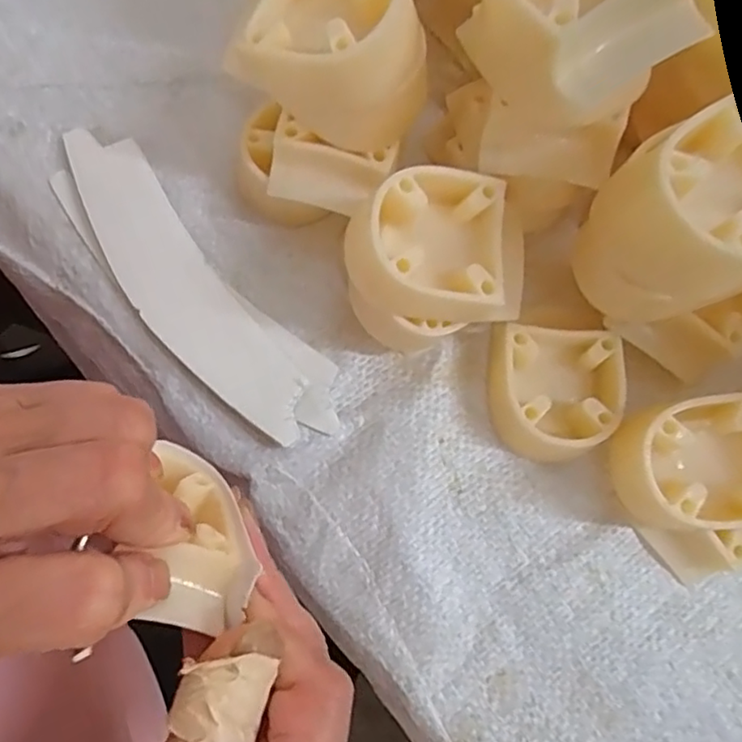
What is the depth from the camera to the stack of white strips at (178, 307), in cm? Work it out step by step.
Opposite edges: (62, 136), (331, 435)
Physical span across the line of sight ≈ 16.4 cm
Span in pixels = √((331 − 62)² + (435 − 136)²) = 402 px
Focal length ≈ 620 px
Depth = focal length × physical span ÷ span in pixels = 620 × 16.4 ÷ 402 = 25.3 cm
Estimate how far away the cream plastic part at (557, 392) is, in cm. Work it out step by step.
Opposite edges: (486, 389), (626, 389)
Physical span across the line of sight ≈ 5.5 cm
Span in pixels = 626 − 486 = 140 px
Depth = focal length × physical span ÷ span in pixels = 620 × 5.5 ÷ 140 = 24.4 cm
